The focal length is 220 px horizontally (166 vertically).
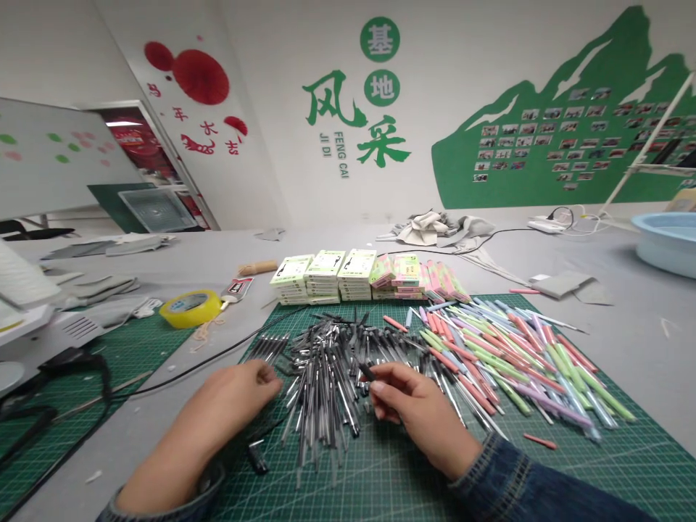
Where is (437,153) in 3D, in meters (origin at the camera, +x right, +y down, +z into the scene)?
(1.089, -1.734, 2.596)

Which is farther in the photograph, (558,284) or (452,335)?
(558,284)

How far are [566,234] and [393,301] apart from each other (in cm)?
87.7

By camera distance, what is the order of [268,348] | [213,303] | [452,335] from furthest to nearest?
[213,303] → [268,348] → [452,335]

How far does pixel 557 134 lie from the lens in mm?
2225

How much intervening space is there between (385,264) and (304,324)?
0.265 metres

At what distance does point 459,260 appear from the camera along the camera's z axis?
0.694 meters

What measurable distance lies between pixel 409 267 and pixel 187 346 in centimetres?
53.7

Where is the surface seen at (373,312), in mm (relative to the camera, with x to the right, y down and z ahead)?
(62, 160, 523)

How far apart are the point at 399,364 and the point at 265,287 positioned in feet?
1.766

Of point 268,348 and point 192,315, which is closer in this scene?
point 268,348

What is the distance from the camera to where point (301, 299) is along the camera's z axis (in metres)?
0.585

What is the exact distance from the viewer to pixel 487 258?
0.698m

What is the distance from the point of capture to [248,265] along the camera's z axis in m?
0.808

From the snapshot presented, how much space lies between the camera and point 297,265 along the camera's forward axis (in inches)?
24.24

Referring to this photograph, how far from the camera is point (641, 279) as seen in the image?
49.0 cm

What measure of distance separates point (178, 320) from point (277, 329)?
249 millimetres

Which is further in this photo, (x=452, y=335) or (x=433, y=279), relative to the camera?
(x=433, y=279)

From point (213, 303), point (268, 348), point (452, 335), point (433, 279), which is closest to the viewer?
point (452, 335)

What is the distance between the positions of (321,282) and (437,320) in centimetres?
28.3

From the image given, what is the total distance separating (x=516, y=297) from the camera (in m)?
0.505

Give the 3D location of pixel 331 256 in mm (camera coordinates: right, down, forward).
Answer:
(-42, -16, 629)

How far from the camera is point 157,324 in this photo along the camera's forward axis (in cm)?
62.9
